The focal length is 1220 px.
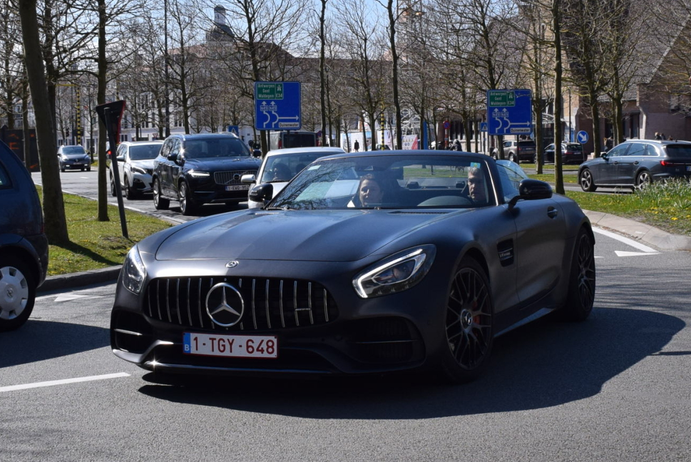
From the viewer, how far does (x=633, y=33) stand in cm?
4174

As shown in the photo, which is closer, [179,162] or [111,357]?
[111,357]

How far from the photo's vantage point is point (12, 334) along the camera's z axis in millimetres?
9437

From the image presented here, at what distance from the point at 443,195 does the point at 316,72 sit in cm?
6094

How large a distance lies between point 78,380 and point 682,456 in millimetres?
3702

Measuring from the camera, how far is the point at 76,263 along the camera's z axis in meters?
14.1

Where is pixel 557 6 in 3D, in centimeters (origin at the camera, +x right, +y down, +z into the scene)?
(518, -549, 2955)

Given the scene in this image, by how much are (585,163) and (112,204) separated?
14.4 m

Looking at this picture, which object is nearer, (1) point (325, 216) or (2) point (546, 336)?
(1) point (325, 216)

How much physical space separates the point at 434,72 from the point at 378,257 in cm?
4788

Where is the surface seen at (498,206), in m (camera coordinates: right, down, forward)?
(1.01, -0.16, 8.01)

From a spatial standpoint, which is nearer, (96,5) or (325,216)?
(325,216)

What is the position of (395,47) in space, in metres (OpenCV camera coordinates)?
(1.47, -5.42, 35.80)

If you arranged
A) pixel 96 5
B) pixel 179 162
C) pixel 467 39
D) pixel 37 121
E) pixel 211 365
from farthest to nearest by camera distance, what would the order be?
pixel 467 39 → pixel 179 162 → pixel 96 5 → pixel 37 121 → pixel 211 365

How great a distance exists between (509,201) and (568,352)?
108cm

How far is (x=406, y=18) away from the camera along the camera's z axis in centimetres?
5096

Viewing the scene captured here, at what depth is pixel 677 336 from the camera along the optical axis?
8810 millimetres

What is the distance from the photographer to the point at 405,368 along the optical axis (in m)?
6.49

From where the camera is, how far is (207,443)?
18.7 ft

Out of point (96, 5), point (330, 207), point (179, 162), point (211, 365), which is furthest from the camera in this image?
point (179, 162)

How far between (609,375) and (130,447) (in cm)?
309

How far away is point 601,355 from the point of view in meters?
8.05

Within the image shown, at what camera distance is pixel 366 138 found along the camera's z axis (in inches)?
2981
